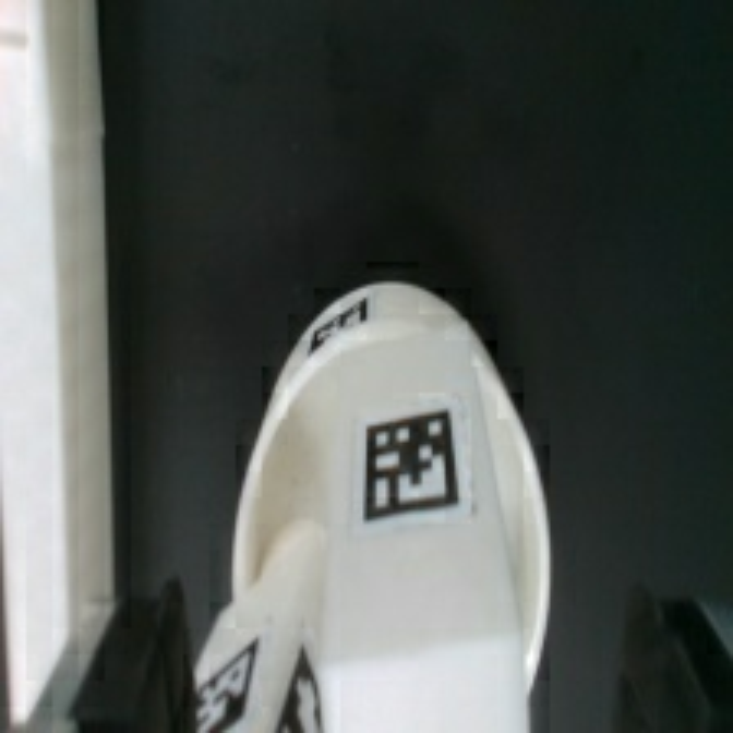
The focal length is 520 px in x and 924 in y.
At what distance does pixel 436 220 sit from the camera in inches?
7.07

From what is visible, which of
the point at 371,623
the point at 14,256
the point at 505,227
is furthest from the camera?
the point at 505,227

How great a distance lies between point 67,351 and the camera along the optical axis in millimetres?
162

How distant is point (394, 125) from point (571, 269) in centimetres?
6.8

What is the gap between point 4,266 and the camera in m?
0.153

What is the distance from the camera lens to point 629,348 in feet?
0.608

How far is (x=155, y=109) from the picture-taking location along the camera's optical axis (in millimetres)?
176

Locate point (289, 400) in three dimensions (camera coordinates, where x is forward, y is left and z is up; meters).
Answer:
(0.158, 0.025, -0.007)

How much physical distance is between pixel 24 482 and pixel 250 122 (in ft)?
0.317

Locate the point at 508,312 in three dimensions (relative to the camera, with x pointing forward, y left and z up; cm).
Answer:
(18.4, -4.9, 1.0)

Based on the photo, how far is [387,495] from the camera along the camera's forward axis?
10.8 centimetres

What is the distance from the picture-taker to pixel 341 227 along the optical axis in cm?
18.1

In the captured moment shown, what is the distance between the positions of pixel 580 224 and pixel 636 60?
0.111ft

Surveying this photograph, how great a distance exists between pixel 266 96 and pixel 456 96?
0.064m

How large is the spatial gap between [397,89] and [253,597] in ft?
0.347

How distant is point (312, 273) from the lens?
0.601 feet

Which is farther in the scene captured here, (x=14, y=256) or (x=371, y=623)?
(x=14, y=256)

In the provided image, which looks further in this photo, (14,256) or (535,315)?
(535,315)

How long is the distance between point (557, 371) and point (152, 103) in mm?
151

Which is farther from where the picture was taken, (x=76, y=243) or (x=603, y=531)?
(x=603, y=531)

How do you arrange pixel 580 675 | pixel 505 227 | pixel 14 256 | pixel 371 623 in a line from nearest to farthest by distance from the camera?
1. pixel 371 623
2. pixel 14 256
3. pixel 505 227
4. pixel 580 675

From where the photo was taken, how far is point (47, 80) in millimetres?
147

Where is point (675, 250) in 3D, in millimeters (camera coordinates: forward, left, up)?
(180, -105, 22)
